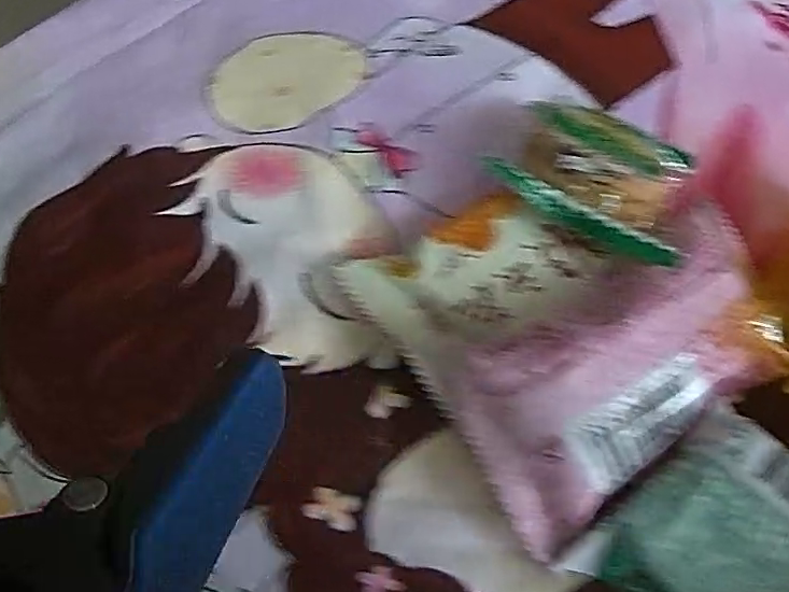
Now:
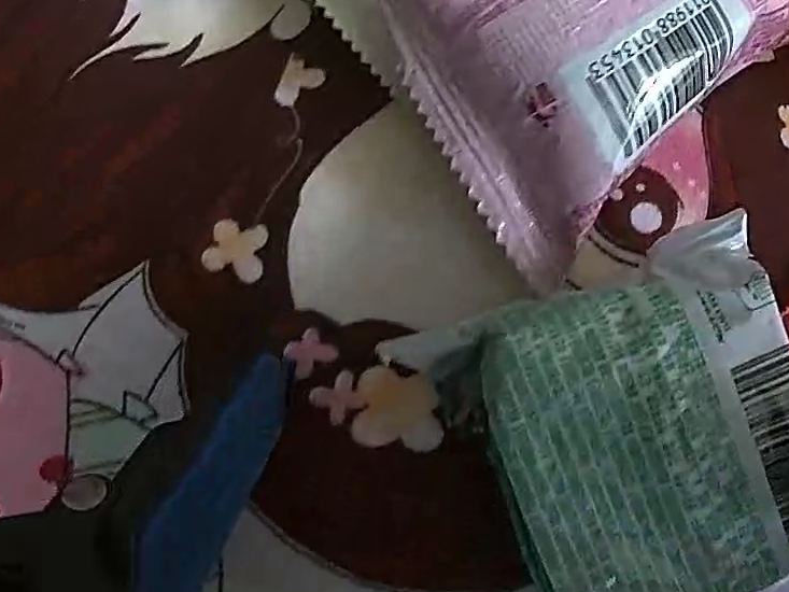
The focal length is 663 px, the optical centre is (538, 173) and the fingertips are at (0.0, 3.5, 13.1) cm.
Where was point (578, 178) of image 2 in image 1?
[573, 495]
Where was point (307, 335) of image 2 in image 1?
[377, 569]
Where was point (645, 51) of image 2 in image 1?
[624, 416]
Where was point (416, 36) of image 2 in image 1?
[471, 392]
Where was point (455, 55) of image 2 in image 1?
[497, 411]
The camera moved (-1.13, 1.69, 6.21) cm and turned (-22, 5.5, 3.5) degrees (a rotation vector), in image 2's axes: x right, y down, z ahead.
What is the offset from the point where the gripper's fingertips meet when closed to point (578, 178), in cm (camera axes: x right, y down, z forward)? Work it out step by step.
In image 1: (573, 495)
Lens distortion: too large to triangulate
Estimated depth ≈ 11.2 cm
Right of the camera = (x - centre x) * depth / focal length = (578 - 538) * 11.2 / 663 = 0.7 cm
Down from the camera = (y - centre y) * depth / focal length = (178 - 173) * 11.2 / 663 = 0.1 cm
Offset = (right, down, depth) - fingertips = (0.7, 0.1, 11.2) - (0.0, 3.5, 13.1) = (0.7, -3.4, -1.9) cm
Is that point where the fingertips would close? no
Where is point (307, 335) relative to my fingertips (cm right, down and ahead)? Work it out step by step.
In image 1: (377, 569)
Lens distortion: too large to triangulate
Estimated depth ≈ 11.4 cm
Right of the camera ≈ -4.2 cm
Down from the camera ≈ 3.0 cm
Offset = (right, down, depth) - fingertips = (-4.2, 3.0, 11.4) - (0.0, 3.5, 13.1) = (-4.2, -0.5, -1.7) cm
Is that point where the fingertips would close? maybe
